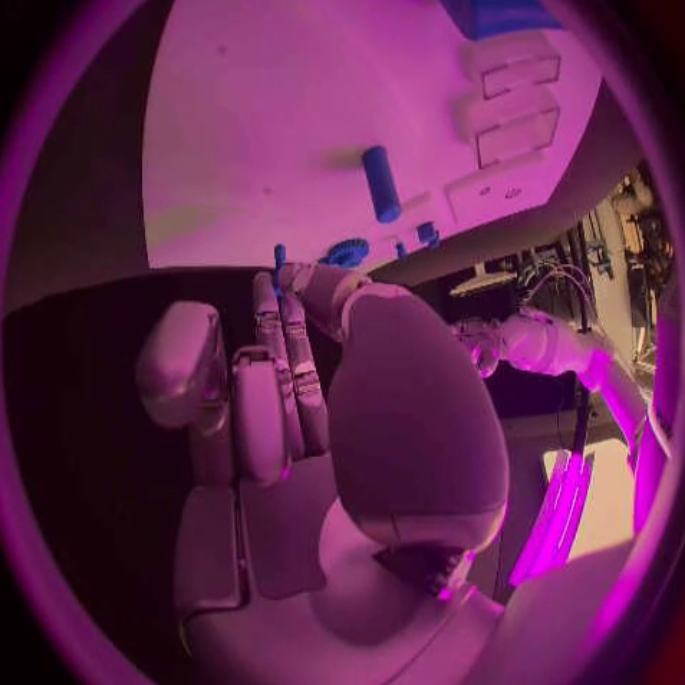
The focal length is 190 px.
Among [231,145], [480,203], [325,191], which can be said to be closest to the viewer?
[231,145]

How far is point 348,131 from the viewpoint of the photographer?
0.091 meters

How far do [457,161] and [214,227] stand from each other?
0.216m

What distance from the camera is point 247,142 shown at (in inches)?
3.07

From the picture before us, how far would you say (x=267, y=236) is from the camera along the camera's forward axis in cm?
18.3

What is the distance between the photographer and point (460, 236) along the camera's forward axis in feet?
1.025

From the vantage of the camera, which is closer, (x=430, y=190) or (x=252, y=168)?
(x=252, y=168)

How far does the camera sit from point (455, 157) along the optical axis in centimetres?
11.9

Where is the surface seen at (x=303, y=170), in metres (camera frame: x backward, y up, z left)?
(-0.113, 0.096, 0.027)

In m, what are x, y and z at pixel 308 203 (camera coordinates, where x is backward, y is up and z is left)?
(-0.152, 0.098, 0.030)

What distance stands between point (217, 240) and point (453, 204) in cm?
25.8

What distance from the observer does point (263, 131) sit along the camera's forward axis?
75 millimetres

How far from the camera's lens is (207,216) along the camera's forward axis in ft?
0.379

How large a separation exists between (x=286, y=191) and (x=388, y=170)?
3.07 inches

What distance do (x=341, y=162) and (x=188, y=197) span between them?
4.23 inches

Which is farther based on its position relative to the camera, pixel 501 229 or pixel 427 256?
pixel 427 256

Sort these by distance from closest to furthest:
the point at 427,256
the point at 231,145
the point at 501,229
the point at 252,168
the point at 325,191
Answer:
the point at 231,145, the point at 252,168, the point at 325,191, the point at 501,229, the point at 427,256

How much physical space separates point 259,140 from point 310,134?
0.030 meters

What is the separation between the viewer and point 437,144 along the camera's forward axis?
107 mm

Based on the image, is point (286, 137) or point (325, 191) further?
point (325, 191)

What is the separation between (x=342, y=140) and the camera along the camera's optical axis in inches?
3.80

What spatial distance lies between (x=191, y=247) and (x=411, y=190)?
8.58 inches

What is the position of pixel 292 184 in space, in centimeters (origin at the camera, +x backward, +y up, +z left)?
(-12.3, 9.4, 3.7)
